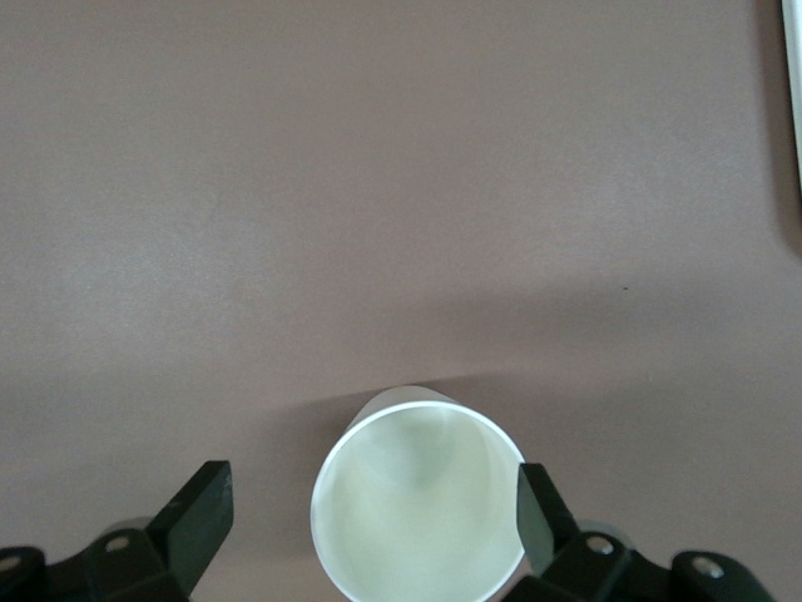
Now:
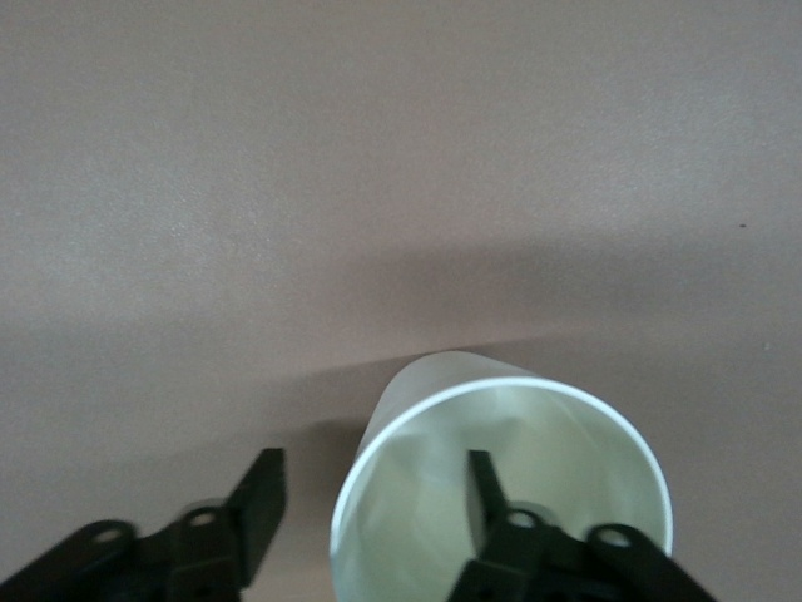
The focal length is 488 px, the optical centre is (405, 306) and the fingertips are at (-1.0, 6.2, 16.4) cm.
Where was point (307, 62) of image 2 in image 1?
[304, 173]
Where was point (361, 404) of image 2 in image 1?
[340, 427]
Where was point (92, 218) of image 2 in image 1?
[141, 290]
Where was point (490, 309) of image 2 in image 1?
[438, 353]
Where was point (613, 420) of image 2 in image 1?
[505, 444]
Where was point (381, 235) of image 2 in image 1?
[355, 299]
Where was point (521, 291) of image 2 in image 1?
[461, 339]
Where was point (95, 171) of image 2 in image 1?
[145, 255]
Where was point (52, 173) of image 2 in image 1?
[113, 258]
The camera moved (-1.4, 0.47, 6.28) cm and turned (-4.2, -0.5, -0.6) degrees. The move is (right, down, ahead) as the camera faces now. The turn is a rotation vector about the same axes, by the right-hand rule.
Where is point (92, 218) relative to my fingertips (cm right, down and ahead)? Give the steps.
In image 1: (141, 290)
Lens distortion: small
Corrected for the turn = (141, 290) rotated by (4.2, 0.5, 0.6) degrees = (145, 251)
Disparity in x = 145 - 92 = 53 px
Pixels from centre = 145 - 405 = -260 px
Depth = (focal length * move right - pixels from centre * move ahead) / disparity = (488 * (-1.4) - (-260) * 6.28) / 53 = (-683.2 - (-1632.8)) / 53 = 949.6 / 53 = 17.9 cm
Right of the camera = (x - centre x) * depth / focal length = (92 - 405) * 17.9 / 488 = -11.5 cm
Down from the camera = (y - centre y) * depth / focal length = (218 - 306) * 17.9 / 488 = -3.2 cm
Offset = (right, down, depth) - fingertips = (-11.5, -3.2, 17.9) - (-1.0, 6.2, 16.4) = (-10.5, -9.4, 1.5) cm
Is that point where the fingertips would close? no
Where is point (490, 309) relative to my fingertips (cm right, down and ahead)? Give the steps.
In image 1: (438, 353)
Lens distortion: small
Corrected for the turn = (438, 353) rotated by (4.2, 0.5, 0.6) degrees = (442, 317)
Disparity in x = 442 - 490 = -48 px
Pixels from centre = 442 - 405 = 37 px
Depth = (focal length * move right - pixels from centre * move ahead) / disparity = (488 * (-1.4) - 37 * 6.28) / (-48) = (-683.2 - 232.36) / (-48) = -915.56 / (-48) = 19.1 cm
Right of the camera = (x - centre x) * depth / focal length = (490 - 405) * 19.1 / 488 = 3.3 cm
Down from the camera = (y - centre y) * depth / focal length = (309 - 306) * 19.1 / 488 = 0.1 cm
Offset = (right, down, depth) - fingertips = (3.3, 0.1, 19.1) - (-1.0, 6.2, 16.4) = (4.3, -6.1, 2.7) cm
Is that point where the fingertips would close? no
